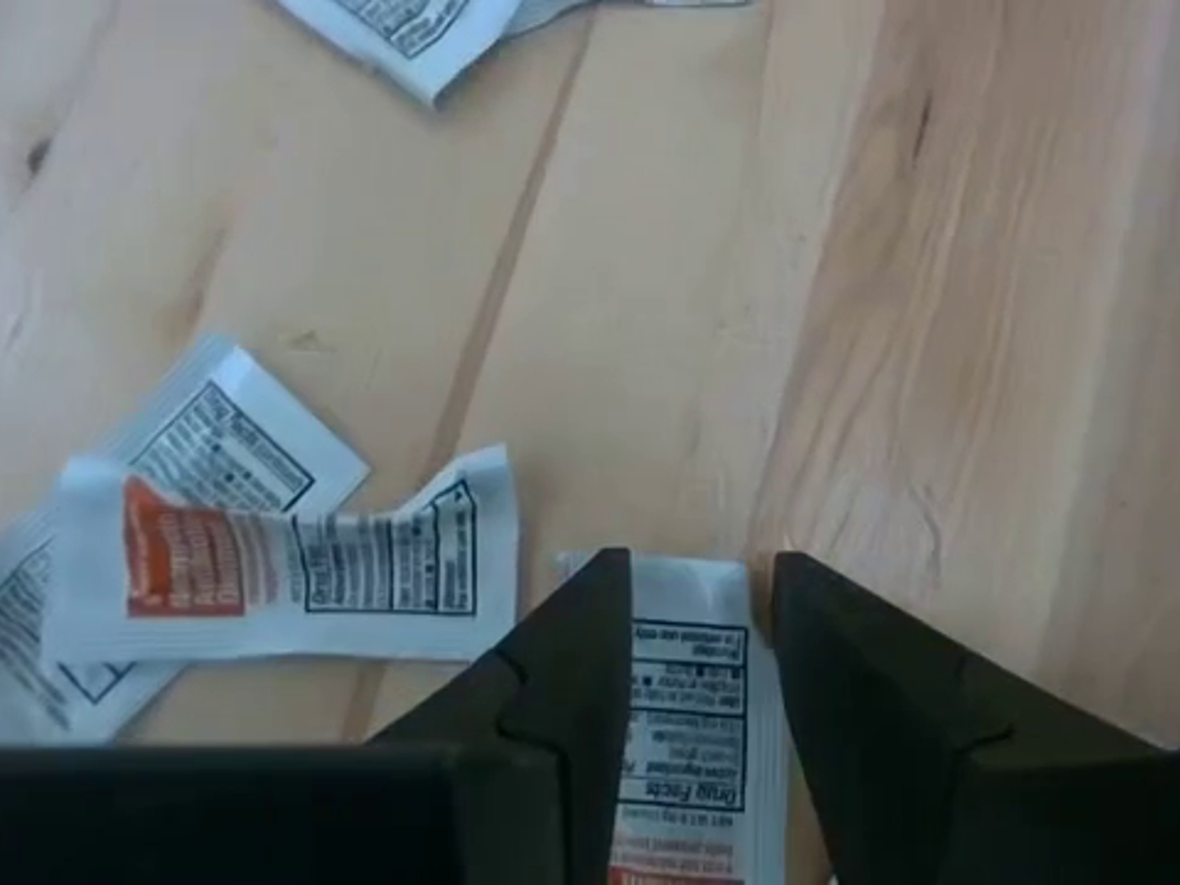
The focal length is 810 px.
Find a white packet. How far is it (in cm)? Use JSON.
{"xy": [197, 581], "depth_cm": 11.0}
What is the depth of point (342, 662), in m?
0.110
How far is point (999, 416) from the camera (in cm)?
11.5
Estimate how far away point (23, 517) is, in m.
0.112
